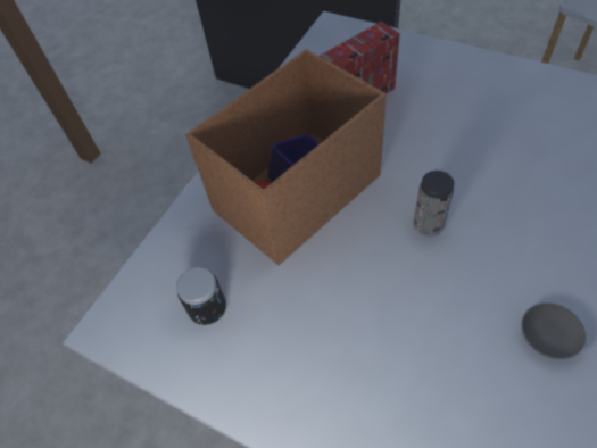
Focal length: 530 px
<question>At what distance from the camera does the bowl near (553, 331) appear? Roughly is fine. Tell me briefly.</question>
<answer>887 millimeters.</answer>
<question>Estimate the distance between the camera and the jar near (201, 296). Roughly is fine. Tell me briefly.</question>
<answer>Somewhere near 876 millimeters.</answer>
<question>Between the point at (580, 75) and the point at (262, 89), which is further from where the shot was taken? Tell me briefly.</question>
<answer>The point at (580, 75).</answer>
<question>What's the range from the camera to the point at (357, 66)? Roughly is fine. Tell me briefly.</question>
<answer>1125 millimeters or so.</answer>
